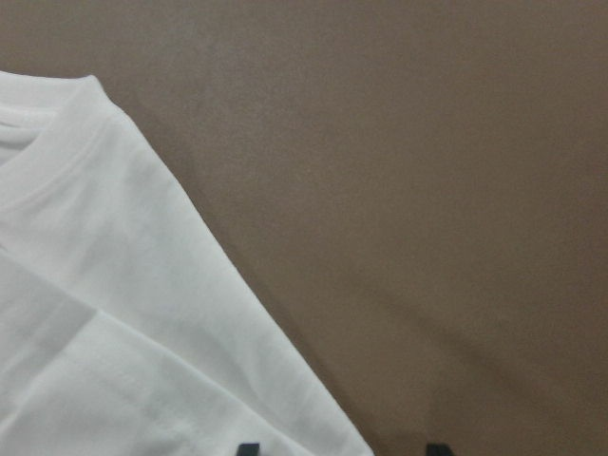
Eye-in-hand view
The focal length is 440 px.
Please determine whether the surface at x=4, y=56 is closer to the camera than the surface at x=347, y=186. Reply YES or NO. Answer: NO
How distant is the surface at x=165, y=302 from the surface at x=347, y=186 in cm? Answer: About 8.7 cm, straight-line.
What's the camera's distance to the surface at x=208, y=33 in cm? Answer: Looks like 21.0 cm.
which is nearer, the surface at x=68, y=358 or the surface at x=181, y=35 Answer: Closer: the surface at x=68, y=358
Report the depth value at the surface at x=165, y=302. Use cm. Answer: Approximately 17.5 cm.
